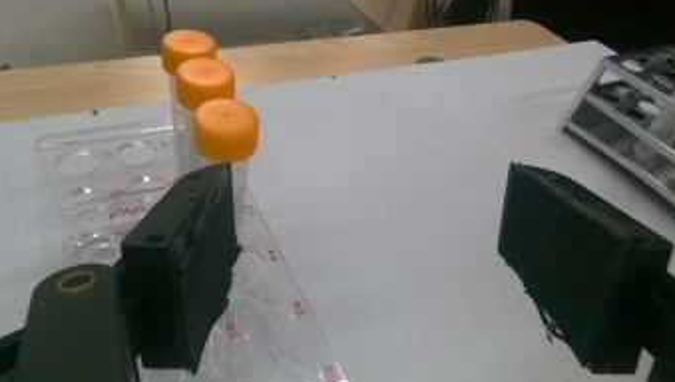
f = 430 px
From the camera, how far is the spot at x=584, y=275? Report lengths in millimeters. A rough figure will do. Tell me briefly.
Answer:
Somewhere near 78 millimeters.
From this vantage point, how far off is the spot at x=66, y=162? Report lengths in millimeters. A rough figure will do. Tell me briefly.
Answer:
Around 179 millimeters.
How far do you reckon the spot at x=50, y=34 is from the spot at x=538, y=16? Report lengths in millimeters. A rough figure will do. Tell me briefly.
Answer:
Around 1708 millimeters.
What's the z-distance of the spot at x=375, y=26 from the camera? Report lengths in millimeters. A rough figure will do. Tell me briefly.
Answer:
Its depth is about 2089 millimeters.
